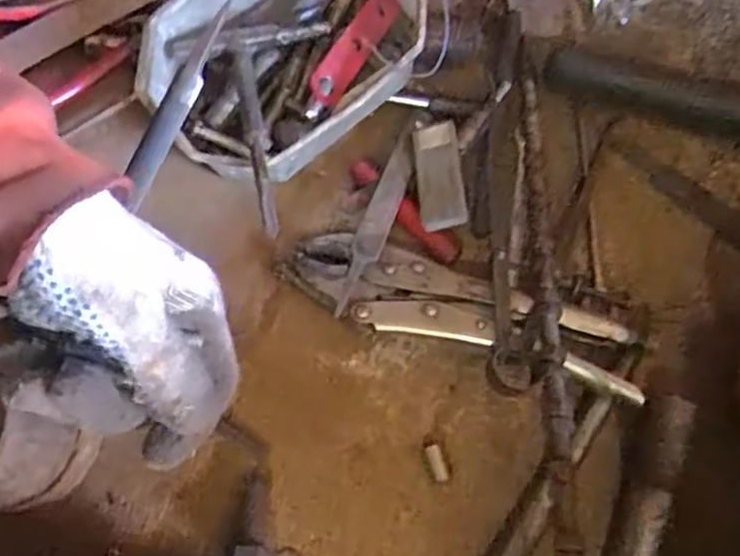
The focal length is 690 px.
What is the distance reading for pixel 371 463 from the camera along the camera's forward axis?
15.40 inches

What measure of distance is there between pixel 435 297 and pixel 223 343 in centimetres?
13.3

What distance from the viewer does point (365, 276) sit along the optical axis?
415 millimetres

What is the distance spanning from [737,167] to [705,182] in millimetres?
23

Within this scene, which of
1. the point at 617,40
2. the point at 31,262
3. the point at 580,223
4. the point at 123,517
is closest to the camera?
the point at 31,262

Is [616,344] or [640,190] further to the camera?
[640,190]

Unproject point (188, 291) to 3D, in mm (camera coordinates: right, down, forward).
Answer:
(-85, 6, 323)

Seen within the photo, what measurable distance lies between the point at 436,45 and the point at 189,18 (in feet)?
0.537

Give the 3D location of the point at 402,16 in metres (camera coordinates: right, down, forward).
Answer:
(0.021, -0.174, 0.456)

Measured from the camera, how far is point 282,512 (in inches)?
15.07

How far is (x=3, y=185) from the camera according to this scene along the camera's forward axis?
29.3cm

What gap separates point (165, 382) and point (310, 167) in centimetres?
20.7

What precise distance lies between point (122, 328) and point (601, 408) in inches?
9.94

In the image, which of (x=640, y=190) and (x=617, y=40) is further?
(x=617, y=40)

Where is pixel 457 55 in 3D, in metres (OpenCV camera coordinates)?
(0.060, -0.153, 0.472)

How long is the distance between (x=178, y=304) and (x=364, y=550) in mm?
170

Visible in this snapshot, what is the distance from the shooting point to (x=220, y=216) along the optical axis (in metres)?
0.475

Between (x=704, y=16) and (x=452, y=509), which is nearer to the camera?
(x=452, y=509)

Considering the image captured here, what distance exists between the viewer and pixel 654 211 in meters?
0.431

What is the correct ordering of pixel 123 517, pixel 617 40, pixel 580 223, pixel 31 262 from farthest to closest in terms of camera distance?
pixel 617 40
pixel 580 223
pixel 123 517
pixel 31 262

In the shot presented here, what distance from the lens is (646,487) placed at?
35.0 centimetres

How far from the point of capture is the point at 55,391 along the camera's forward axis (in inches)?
11.69

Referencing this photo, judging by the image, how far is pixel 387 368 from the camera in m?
0.413
